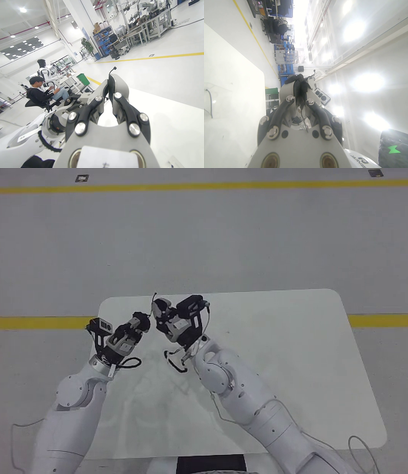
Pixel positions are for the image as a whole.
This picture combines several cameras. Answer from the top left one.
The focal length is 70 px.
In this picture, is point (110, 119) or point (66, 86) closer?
point (110, 119)

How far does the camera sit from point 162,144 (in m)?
0.237

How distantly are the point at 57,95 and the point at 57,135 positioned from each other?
2.027 metres

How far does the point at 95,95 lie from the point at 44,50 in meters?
7.880

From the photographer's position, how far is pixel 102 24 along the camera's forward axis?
15.327ft

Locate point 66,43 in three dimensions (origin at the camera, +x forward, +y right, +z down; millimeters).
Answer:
(6299, -3691, -3148)

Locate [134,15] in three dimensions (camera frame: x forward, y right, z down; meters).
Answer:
(2.871, 1.051, -2.556)

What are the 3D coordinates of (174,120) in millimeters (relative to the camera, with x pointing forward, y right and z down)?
(272, 253, 159)

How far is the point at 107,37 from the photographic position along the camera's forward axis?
191.28 inches

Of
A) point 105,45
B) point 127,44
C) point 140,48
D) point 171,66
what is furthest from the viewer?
point 105,45

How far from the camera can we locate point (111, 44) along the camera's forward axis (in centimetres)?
375.5

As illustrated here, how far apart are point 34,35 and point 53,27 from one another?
153.4 centimetres

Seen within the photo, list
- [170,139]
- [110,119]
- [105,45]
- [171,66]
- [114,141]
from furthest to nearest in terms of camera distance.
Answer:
[105,45] > [171,66] > [110,119] > [170,139] > [114,141]

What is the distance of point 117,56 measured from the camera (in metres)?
3.649

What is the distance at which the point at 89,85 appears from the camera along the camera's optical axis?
2.631 meters

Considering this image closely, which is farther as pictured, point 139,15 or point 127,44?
point 127,44

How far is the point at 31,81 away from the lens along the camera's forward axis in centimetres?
158.4

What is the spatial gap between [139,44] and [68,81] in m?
3.795

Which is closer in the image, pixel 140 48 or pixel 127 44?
pixel 140 48

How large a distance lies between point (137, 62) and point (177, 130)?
85.39 inches

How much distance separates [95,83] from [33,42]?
22.488ft

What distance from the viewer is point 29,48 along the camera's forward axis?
17.861 feet

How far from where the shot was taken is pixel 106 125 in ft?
1.233
